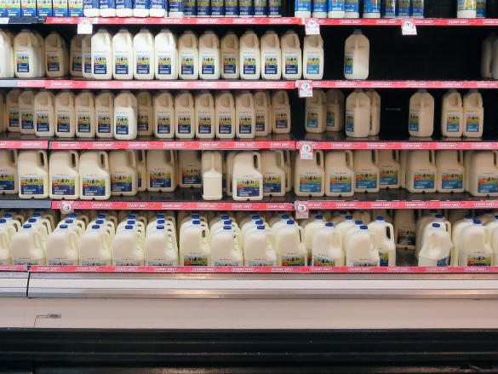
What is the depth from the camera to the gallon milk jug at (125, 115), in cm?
341.0
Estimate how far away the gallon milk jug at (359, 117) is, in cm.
352.1
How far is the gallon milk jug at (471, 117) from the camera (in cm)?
353.5
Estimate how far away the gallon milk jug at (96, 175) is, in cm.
342.4
